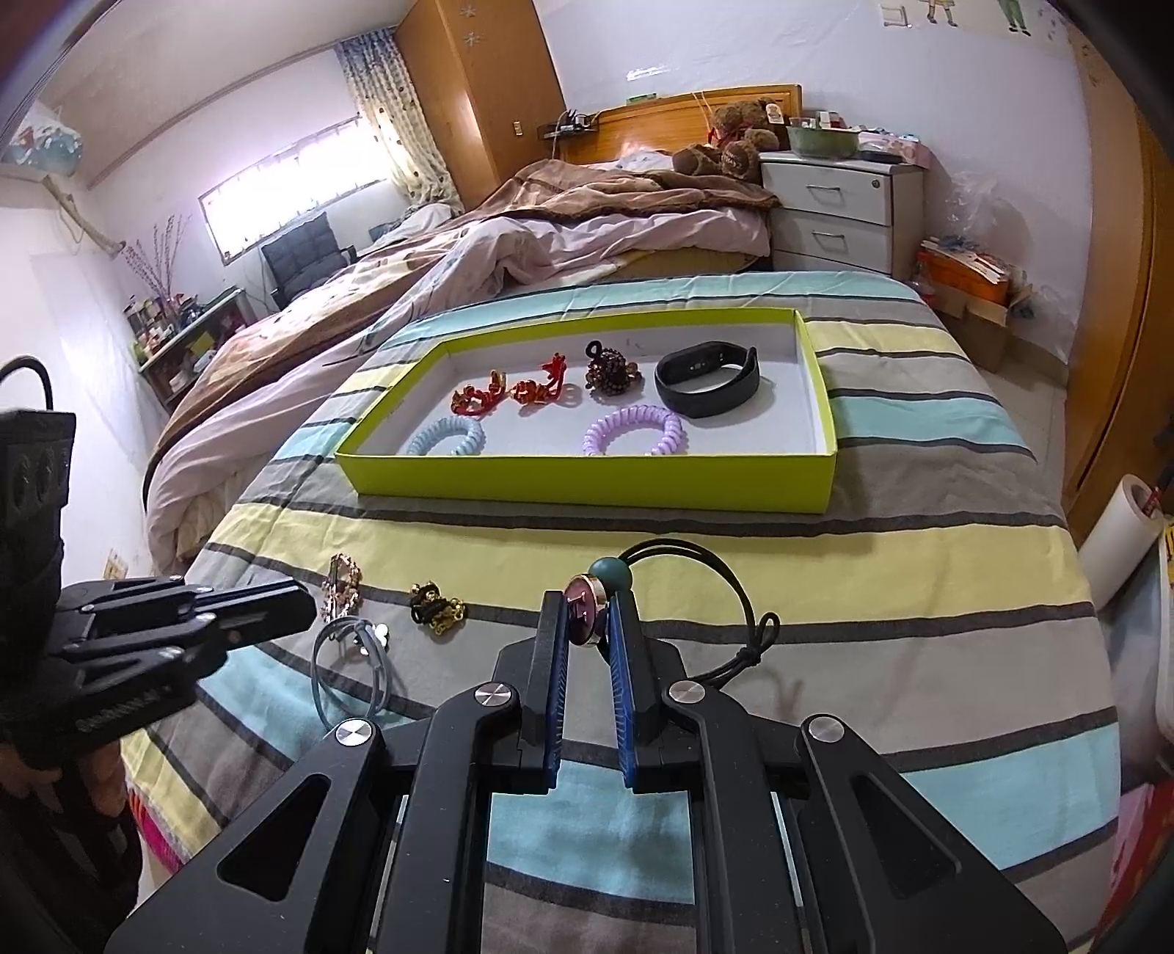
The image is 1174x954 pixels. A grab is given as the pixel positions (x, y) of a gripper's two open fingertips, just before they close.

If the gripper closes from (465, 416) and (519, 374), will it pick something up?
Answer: No

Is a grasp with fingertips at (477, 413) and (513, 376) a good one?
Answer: Yes

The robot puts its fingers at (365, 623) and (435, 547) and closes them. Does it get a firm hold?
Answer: No

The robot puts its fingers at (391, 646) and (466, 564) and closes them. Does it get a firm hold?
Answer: Yes

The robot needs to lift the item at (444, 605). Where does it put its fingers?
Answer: [[406, 650], [459, 567]]

